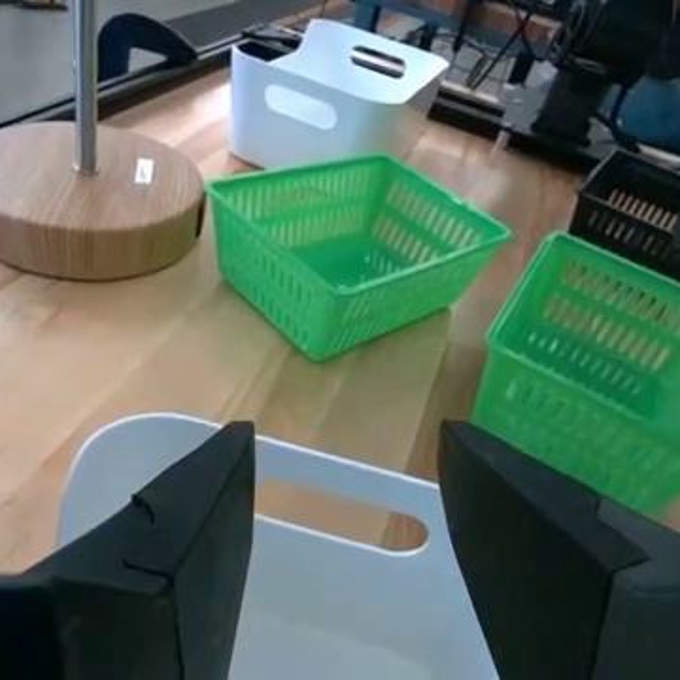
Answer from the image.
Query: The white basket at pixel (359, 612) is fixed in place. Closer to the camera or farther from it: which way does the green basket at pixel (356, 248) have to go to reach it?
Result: closer
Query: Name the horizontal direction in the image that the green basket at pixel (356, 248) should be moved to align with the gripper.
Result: left
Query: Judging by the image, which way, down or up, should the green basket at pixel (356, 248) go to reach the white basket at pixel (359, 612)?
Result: down
